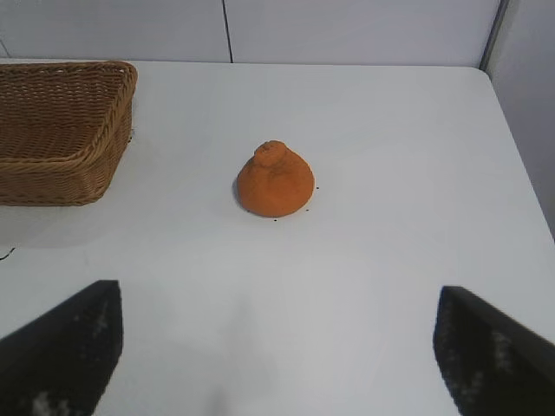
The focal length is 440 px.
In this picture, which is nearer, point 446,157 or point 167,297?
point 167,297

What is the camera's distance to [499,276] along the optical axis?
16.42 inches

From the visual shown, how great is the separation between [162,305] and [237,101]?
33.3 cm

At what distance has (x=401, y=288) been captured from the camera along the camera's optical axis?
408 mm

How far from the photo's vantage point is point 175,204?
1.602 ft

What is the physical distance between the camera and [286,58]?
70.0 centimetres

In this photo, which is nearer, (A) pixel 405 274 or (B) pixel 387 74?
(A) pixel 405 274

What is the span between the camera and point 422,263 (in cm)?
42.7

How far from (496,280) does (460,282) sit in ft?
0.111

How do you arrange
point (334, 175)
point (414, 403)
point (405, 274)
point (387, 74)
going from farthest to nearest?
point (387, 74) > point (334, 175) > point (405, 274) > point (414, 403)

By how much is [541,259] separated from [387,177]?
0.570 feet

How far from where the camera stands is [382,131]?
579mm

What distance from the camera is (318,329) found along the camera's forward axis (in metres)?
0.379

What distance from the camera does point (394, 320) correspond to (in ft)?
1.262

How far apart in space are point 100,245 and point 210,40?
384 millimetres

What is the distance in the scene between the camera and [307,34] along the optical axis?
66.9 centimetres

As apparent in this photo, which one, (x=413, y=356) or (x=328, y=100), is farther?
(x=328, y=100)

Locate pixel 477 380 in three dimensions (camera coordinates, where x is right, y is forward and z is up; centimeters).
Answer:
(4.4, 10.1, -4.1)

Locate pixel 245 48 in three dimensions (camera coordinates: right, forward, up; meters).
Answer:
(-0.054, 0.694, 0.233)

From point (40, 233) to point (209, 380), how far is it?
0.244 metres

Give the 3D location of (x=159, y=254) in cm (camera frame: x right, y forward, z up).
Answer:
(-11.9, 43.9, -5.5)

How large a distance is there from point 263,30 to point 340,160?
26.4 centimetres

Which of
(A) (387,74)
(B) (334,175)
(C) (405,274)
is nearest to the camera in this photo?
(C) (405,274)
